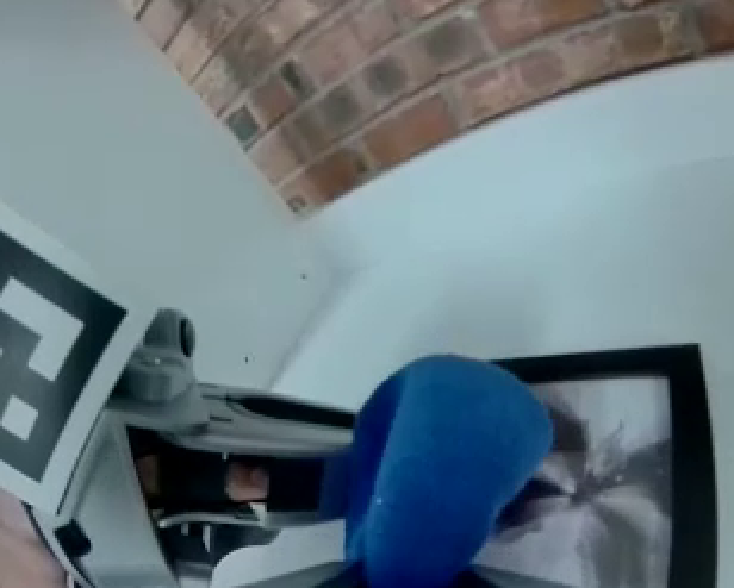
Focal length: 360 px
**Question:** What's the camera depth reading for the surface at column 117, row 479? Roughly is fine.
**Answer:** 8 centimeters

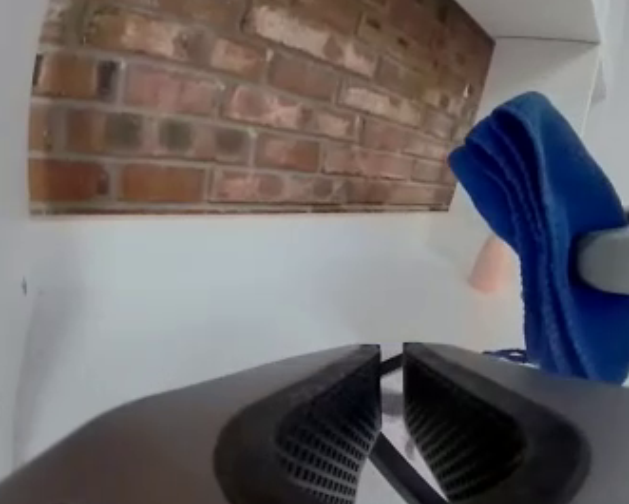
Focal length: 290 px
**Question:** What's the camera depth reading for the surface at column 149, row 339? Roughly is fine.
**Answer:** 26 centimeters

